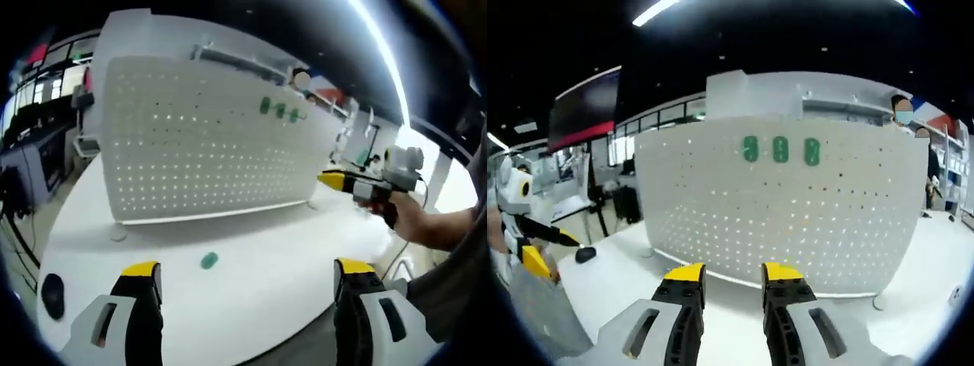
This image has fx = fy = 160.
The vector from the spot at pixel 750,97 to the upright white pegboard panel seen at 791,205 has a length of 2858mm.
The upright white pegboard panel seen at 791,205 sits 265mm from the camera.
Between the spot at pixel 869,232 and the spot at pixel 750,97, the object deeper in the scene is the spot at pixel 750,97.
The spot at pixel 709,306 and the spot at pixel 601,167 are 5501mm apart.
Between the spot at pixel 616,199 and the spot at pixel 869,232, the distance is 2982mm.
Comparing the spot at pixel 616,199 and the spot at pixel 808,235, the smaller distance from the camera belongs to the spot at pixel 808,235.
From where the picture was taken, the spot at pixel 754,119 is about 257mm away.
